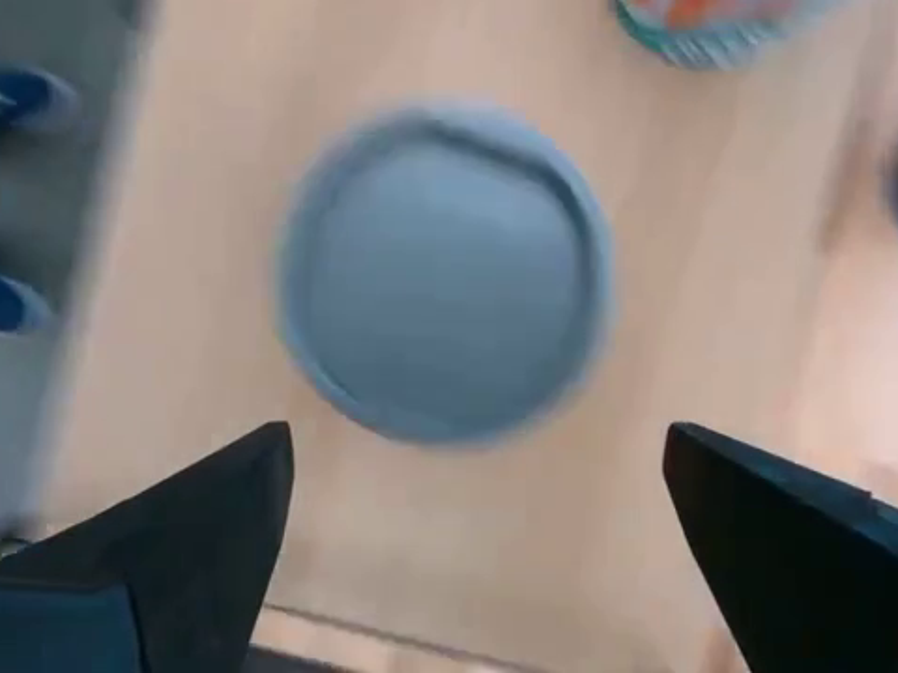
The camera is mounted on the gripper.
How far must I push the gripper forward so the fingertips line up with the metal-topped can at (708,34)?
23.5 centimetres
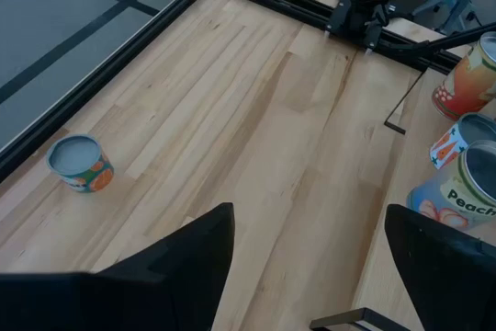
How far must I push the gripper forward so the fingertips line up with the silver-topped can at (476,128)?
25.0 centimetres
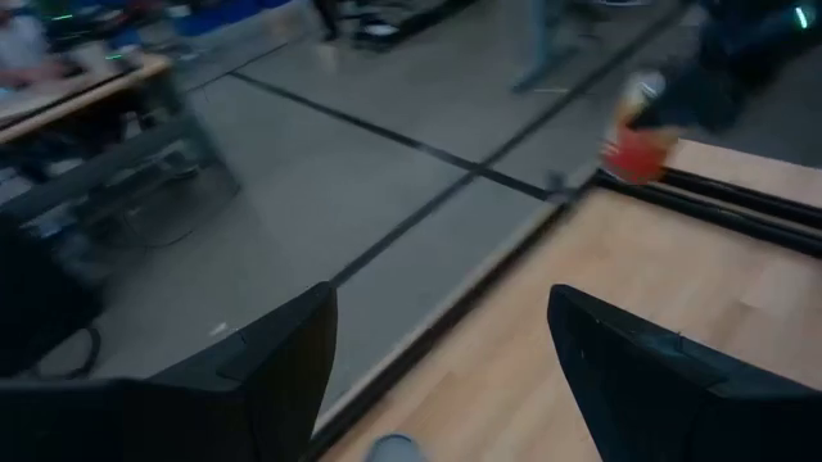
How far must I push the gripper forward so the fingertips line up with the carrot-patterned can?
33.0 centimetres
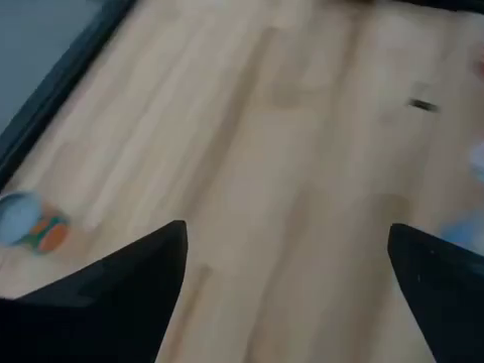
How far must I push the gripper forward so the fingertips line up with the can at (26,222)?
23.2 centimetres
